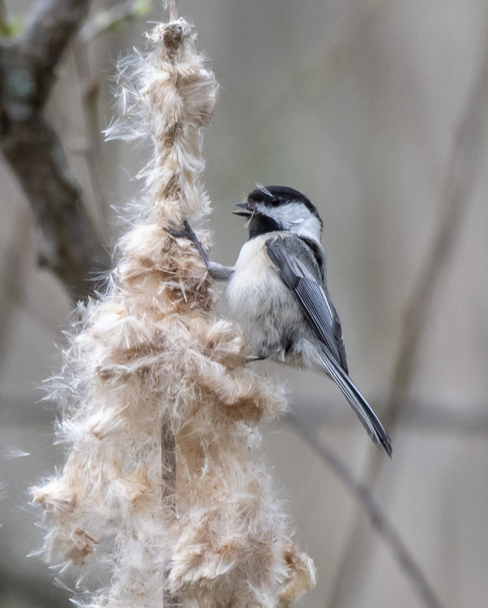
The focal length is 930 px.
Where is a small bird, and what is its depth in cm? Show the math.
Location: (289, 292)
Opposite edges: (245, 200), (389, 454)
Apparent size = sqrt((389 - 245)^2 + (454 - 200)^2) = 292 px
Physical size ≈ 12.2 cm
Depth = focal length * physical size / apparent size = 930 * 12.2 / 292 = 38.9 cm
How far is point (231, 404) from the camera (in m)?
0.29
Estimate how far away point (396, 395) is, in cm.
46.2
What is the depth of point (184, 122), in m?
0.30
